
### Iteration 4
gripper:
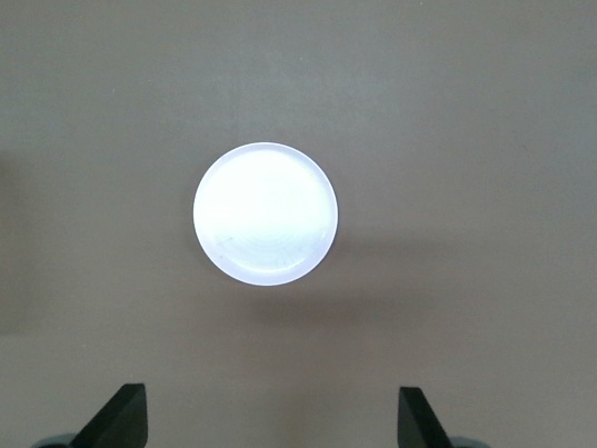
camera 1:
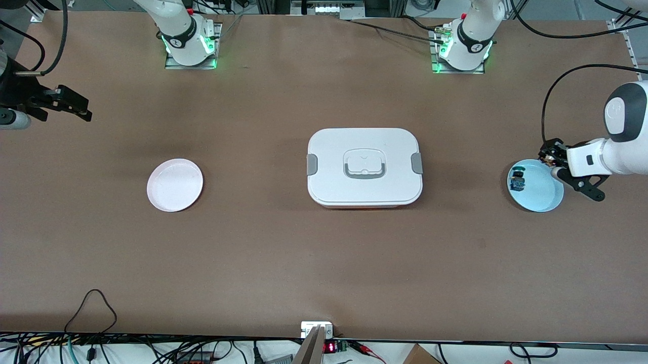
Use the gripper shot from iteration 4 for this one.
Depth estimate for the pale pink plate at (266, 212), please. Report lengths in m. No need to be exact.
0.56m.


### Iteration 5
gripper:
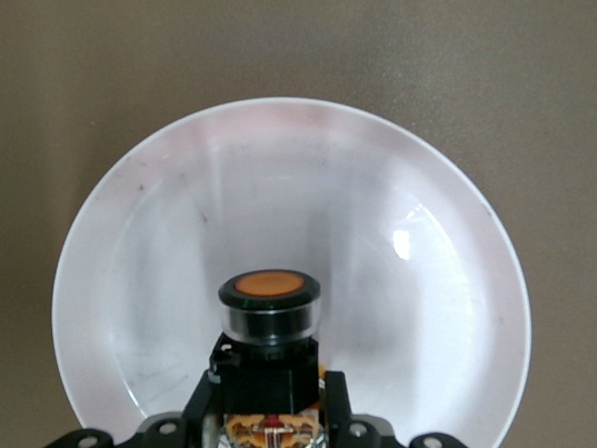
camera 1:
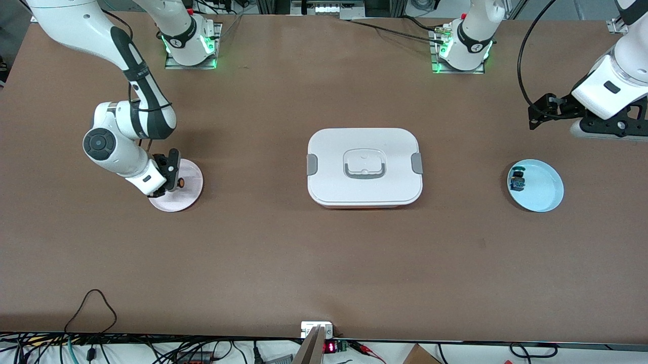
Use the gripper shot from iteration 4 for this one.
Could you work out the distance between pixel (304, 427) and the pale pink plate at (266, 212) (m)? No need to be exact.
0.32m.

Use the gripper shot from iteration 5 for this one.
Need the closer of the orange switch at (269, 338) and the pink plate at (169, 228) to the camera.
The orange switch.

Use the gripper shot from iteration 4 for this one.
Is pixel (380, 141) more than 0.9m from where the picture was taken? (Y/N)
N.

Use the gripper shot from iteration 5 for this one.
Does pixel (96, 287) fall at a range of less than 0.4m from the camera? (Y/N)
Y.

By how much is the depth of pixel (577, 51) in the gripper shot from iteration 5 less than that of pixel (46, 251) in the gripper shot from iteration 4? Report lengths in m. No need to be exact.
0.43m.

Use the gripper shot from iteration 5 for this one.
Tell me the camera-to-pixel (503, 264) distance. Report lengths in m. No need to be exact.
0.16m.

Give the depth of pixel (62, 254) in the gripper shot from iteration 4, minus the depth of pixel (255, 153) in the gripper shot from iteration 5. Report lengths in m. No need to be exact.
0.42m.

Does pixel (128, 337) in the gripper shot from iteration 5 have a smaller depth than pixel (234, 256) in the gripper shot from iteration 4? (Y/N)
Y.

